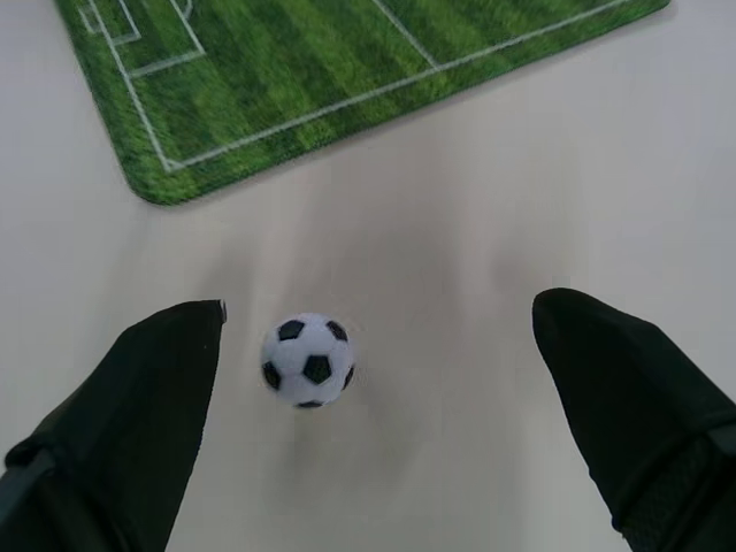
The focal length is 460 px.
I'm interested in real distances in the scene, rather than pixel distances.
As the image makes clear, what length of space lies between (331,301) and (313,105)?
76mm

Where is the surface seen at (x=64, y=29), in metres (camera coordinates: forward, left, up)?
(0.183, 0.122, 0.101)

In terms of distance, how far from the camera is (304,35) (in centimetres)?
18.0

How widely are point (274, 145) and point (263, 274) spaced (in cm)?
4.8

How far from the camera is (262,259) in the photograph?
0.14 metres

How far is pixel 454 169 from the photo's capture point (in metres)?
0.15

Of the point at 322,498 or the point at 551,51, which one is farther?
the point at 551,51

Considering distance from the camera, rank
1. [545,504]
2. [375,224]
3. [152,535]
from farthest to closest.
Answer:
1. [375,224]
2. [545,504]
3. [152,535]

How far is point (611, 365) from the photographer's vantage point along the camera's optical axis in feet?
0.24

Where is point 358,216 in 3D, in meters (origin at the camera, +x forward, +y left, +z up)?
(0.146, 0.001, 0.019)

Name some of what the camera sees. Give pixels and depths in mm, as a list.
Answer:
- ball (306, 360): 99 mm

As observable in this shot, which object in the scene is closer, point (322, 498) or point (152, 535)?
point (152, 535)

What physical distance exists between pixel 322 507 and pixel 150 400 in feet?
0.21

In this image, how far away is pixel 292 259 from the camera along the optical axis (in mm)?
139

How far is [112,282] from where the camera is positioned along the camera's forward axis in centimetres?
13.6

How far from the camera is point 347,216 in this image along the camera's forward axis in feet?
0.48

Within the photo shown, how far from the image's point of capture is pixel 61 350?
4.97 inches
